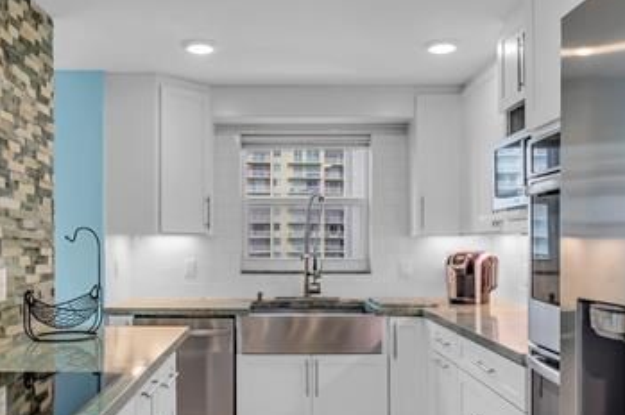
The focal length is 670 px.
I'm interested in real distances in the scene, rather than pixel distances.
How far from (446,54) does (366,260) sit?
160 centimetres

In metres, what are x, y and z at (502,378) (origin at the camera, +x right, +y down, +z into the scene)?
(0.70, 0.65, 2.50)

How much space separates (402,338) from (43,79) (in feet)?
7.85

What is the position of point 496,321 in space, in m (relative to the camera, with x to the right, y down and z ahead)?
(0.91, 0.58, 3.34)

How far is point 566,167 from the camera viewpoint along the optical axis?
1456 mm

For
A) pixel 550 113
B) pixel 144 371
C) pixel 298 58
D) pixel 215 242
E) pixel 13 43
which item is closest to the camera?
pixel 144 371

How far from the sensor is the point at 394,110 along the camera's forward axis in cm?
446

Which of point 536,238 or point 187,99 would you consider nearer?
point 536,238

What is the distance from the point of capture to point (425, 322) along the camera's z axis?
12.8 ft

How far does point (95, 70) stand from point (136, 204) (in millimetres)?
844

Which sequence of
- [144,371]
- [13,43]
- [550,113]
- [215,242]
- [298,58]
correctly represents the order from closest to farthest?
[144,371]
[550,113]
[13,43]
[298,58]
[215,242]

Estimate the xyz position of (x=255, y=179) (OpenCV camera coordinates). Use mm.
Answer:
(-420, -185, 4743)

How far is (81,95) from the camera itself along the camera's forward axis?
159 inches

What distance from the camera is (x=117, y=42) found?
3.46 metres

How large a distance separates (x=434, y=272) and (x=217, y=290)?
1.52 metres

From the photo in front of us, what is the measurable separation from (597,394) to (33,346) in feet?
5.74

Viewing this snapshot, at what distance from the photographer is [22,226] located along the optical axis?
2608mm

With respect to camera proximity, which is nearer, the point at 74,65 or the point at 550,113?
the point at 550,113

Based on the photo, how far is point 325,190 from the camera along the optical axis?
4797 mm

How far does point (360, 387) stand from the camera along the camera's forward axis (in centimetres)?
387

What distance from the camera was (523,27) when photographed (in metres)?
2.69

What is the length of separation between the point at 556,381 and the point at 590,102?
3.04 ft

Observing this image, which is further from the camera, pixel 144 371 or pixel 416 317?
pixel 416 317
